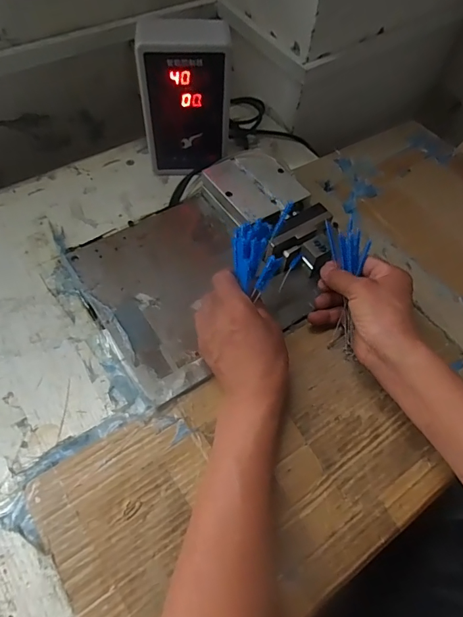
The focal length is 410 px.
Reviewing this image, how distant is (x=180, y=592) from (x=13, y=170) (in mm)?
651

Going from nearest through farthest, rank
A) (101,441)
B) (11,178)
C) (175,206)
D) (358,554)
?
1. (358,554)
2. (101,441)
3. (175,206)
4. (11,178)

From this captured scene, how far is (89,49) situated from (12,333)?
44.2cm

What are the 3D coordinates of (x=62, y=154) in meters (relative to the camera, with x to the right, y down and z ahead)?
(-0.281, -0.256, 0.688)

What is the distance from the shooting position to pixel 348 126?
699mm

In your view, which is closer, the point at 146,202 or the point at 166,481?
the point at 166,481

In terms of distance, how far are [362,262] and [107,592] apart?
392 millimetres

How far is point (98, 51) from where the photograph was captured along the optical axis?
2.047ft

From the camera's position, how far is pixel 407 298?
1.333 ft

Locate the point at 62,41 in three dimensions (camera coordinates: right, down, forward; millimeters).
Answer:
(-240, -379, 589)

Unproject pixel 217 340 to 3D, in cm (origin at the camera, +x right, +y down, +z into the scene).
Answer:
(-1.3, 2.9, 38.3)

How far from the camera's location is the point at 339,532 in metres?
0.366

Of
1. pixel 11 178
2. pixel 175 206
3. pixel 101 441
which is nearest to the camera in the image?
pixel 101 441

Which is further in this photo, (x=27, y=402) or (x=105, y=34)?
(x=105, y=34)

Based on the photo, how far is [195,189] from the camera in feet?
1.896

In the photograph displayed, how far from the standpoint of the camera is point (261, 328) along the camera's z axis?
38.2 centimetres

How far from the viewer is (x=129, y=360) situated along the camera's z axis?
17.08 inches

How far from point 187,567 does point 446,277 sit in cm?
50.2

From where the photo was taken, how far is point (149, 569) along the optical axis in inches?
13.59

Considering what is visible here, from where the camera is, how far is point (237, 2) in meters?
0.640

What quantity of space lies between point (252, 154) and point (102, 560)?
0.488 metres

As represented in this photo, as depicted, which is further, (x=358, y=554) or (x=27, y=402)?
(x=27, y=402)

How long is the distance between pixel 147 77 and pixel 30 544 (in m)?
0.489
